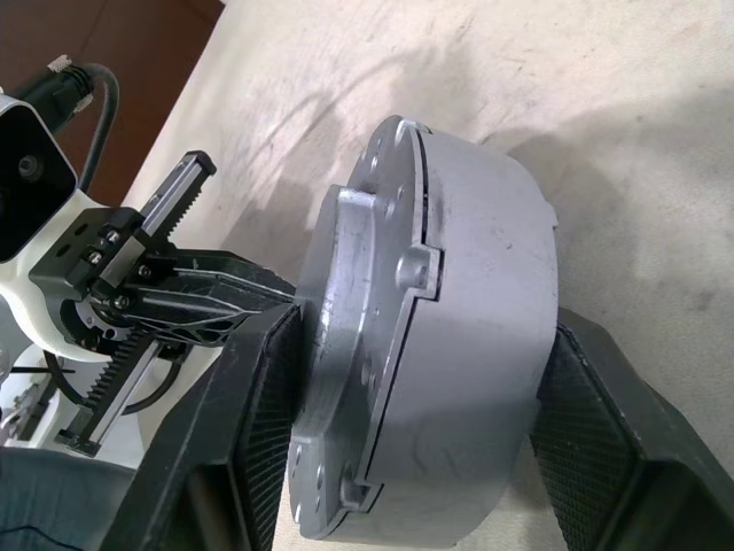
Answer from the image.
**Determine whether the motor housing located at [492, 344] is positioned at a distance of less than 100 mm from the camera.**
yes

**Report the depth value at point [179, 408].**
around 68 mm

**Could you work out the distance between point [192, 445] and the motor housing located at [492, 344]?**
around 47 mm

